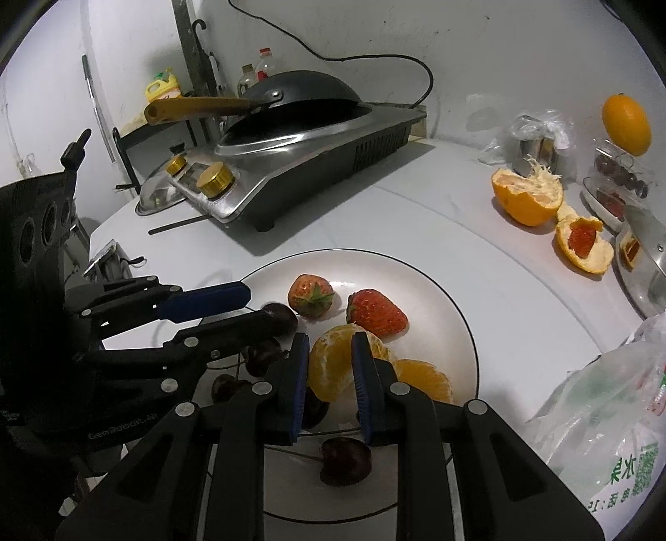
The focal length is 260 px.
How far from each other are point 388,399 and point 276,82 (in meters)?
0.490

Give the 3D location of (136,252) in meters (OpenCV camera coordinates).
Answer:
(-0.323, -0.032, 0.338)

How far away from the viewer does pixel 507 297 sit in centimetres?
17.8

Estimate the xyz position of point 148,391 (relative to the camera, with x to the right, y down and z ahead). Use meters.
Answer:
(-0.066, 0.044, 0.068)

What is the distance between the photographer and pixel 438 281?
0.670 feet

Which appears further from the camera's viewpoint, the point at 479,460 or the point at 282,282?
the point at 282,282

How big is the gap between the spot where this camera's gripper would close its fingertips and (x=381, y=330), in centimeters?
3.9

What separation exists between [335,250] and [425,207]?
15.4cm

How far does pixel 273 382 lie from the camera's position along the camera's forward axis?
8.1 centimetres

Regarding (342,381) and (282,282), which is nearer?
(342,381)

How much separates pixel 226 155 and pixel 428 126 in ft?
1.422

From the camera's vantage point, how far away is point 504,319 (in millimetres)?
164

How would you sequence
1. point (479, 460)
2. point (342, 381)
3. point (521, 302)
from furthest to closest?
point (521, 302) → point (342, 381) → point (479, 460)

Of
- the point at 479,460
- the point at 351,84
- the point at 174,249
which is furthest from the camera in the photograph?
the point at 351,84

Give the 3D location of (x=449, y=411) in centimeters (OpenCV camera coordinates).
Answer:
(3.9, 4.5, 6.6)

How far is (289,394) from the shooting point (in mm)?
77

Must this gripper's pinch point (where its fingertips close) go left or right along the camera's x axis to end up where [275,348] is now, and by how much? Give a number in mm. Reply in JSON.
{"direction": "left", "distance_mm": 35}

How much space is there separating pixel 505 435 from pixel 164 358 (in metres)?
0.124

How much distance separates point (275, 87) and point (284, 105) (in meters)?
0.052

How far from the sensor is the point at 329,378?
0.109 meters

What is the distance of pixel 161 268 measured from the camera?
0.945 ft

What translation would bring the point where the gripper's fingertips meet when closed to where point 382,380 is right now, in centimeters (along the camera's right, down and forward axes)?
(1.8, 0.2, -4.6)

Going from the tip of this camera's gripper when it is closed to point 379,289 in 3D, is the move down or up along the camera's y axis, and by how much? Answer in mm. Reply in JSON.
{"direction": "up", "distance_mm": 24}

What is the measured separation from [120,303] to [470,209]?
0.347 meters

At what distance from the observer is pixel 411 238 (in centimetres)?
25.0

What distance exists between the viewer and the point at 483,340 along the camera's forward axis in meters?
0.157

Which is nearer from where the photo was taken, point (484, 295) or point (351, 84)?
point (484, 295)
